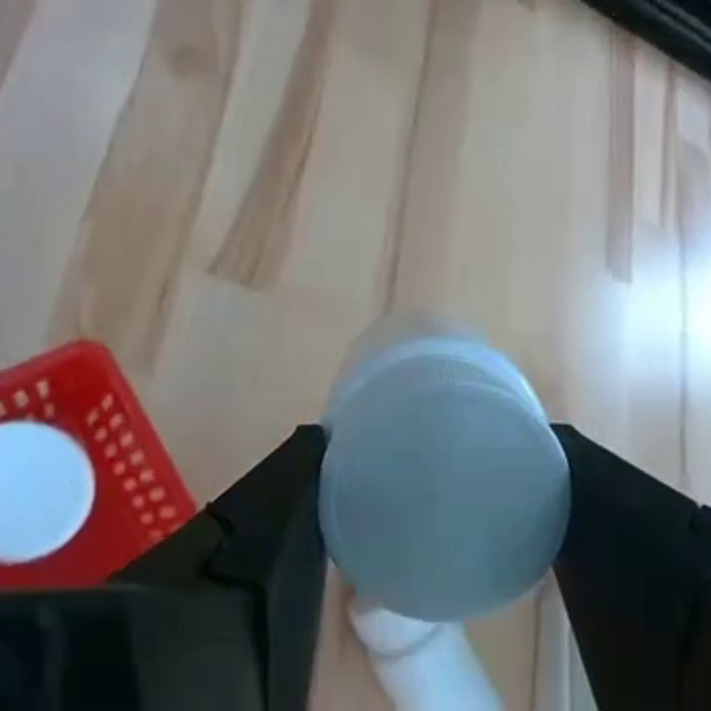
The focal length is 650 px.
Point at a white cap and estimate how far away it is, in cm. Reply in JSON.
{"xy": [16, 484], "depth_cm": 17.1}
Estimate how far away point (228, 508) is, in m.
0.075
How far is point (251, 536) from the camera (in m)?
0.068
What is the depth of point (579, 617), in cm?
8.7
